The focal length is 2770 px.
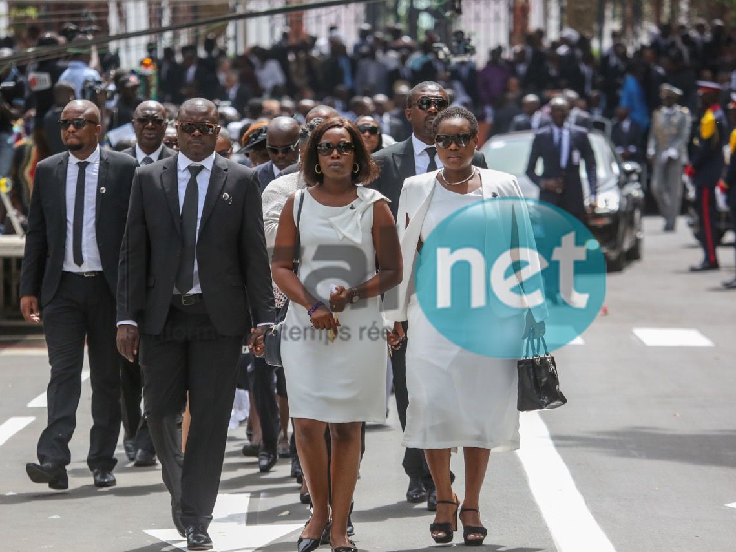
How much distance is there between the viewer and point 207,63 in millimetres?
50779

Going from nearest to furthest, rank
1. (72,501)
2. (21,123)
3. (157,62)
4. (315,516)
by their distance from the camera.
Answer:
1. (315,516)
2. (72,501)
3. (21,123)
4. (157,62)

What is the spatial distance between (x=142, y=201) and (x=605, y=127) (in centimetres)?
3579

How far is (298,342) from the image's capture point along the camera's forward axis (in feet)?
41.5

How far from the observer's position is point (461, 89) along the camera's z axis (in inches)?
2017

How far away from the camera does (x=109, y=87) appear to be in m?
30.7

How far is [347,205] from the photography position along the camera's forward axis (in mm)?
12805

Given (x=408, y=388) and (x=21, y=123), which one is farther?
(x=21, y=123)

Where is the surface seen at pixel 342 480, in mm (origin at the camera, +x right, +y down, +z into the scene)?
(-118, 930, 12586)

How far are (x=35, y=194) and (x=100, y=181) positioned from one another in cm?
40

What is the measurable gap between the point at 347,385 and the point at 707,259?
2611cm

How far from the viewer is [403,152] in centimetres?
1569

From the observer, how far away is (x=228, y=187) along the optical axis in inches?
526

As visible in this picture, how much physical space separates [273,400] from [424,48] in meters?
34.9

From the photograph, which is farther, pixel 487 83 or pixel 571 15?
pixel 571 15

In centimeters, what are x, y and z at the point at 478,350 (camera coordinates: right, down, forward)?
(53, 36, 1318)

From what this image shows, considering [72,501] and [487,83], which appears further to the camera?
[487,83]

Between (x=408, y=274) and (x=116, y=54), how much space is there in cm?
2431

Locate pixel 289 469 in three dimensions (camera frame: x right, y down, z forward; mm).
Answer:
(-487, 1195, 17093)

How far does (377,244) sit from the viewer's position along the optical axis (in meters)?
12.8

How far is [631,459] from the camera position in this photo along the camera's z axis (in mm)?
16829

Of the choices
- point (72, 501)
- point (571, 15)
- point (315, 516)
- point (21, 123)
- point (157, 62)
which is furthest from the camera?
point (571, 15)

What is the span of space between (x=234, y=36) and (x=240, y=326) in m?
48.0
